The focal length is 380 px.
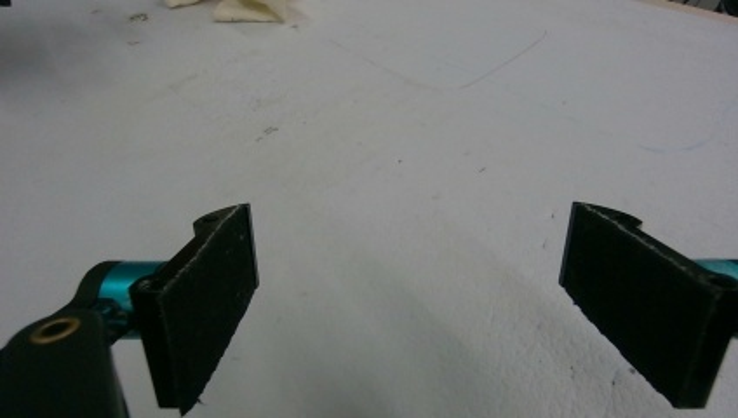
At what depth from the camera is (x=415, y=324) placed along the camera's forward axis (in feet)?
0.481

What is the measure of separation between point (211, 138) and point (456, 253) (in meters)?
0.160

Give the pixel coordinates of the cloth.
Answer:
(235, 7)

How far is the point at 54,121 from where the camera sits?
0.249m

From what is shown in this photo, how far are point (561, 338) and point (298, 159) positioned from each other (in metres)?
0.153

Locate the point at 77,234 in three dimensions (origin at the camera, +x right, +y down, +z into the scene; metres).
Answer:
(-0.143, 0.013, 0.184)

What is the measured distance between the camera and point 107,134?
23.6 centimetres

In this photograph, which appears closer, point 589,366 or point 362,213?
point 589,366

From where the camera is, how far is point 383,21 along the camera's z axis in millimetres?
327

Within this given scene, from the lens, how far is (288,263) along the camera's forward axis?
16.7 centimetres

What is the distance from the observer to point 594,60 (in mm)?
273

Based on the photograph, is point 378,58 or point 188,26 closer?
point 378,58

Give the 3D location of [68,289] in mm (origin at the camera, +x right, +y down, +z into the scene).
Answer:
(-131, 36, 164)

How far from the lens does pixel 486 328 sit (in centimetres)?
14.4

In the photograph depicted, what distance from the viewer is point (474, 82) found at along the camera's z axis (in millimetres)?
259

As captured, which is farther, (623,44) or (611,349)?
(623,44)

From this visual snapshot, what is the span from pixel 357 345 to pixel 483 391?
0.047 m

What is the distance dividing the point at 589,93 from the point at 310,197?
0.194 m
